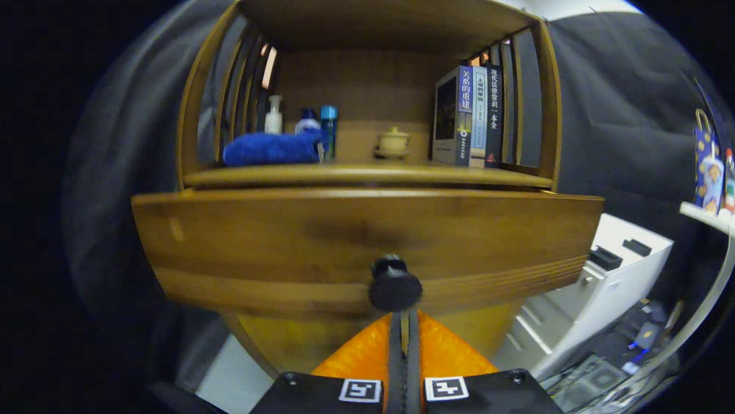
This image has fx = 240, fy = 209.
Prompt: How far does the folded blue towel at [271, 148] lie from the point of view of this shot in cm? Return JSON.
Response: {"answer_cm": 39.0}

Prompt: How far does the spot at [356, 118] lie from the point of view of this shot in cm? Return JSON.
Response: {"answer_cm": 65.0}

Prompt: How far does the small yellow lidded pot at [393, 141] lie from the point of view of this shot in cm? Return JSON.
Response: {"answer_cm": 57.3}

